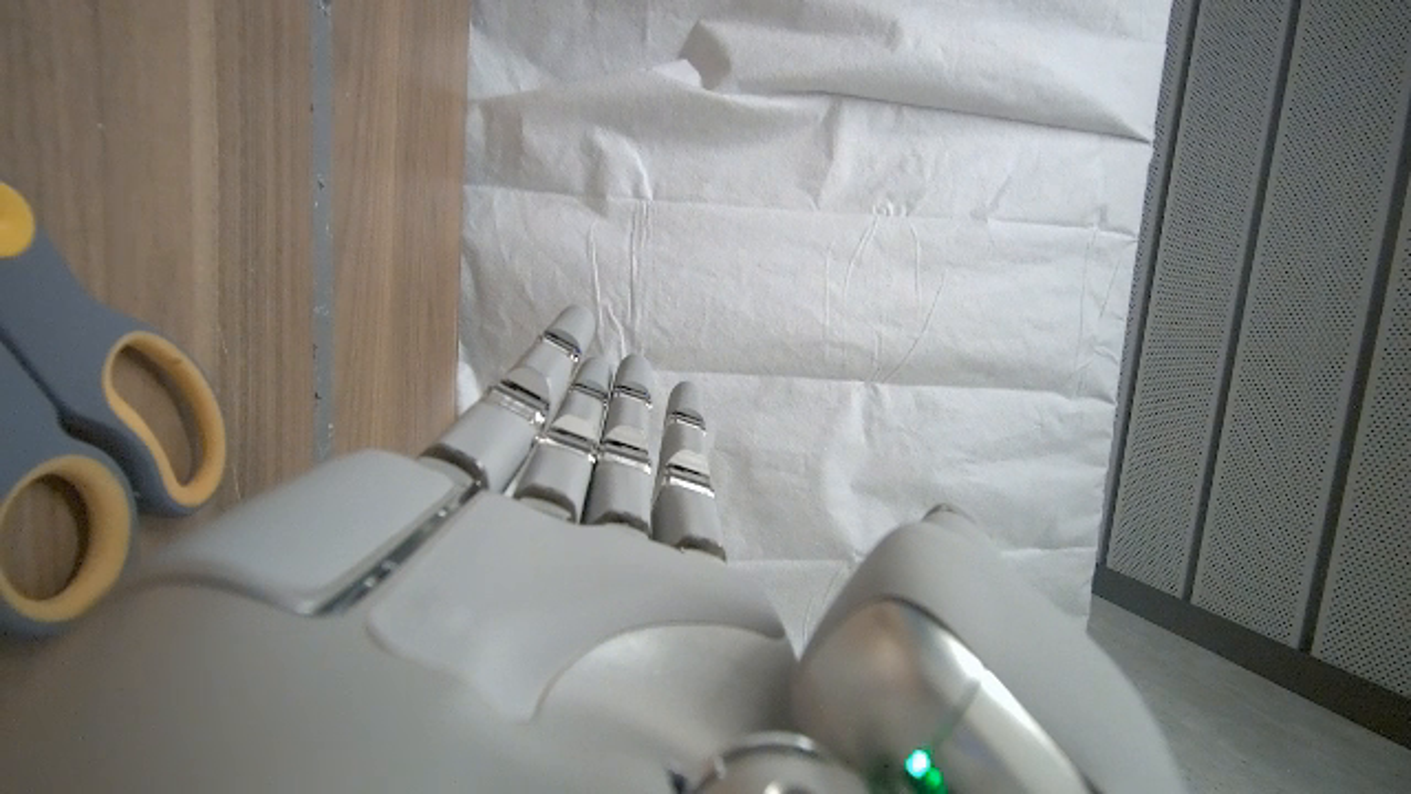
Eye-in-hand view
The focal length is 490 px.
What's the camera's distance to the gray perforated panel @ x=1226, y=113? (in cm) 114.1
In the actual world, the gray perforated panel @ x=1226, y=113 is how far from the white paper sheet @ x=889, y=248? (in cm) 120.8
